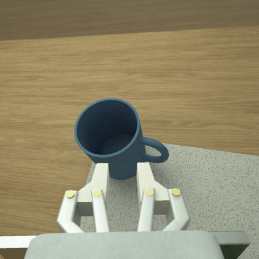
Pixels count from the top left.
which one is more distant the point at (49, 95) or the mug at (112, 135) -> The point at (49, 95).
What is the distance between the camera and the point at (248, 31), in cm? -> 41.8 centimeters.
So how far away from us is the point at (154, 154) in this picture, in cm? -> 32.2 centimeters.
Which is at a greater distance from the camera, the point at (62, 15) or the point at (254, 144)? -> The point at (62, 15).
Between the point at (220, 72) and the point at (195, 4), which is further from where the shot was taken? -> The point at (195, 4).
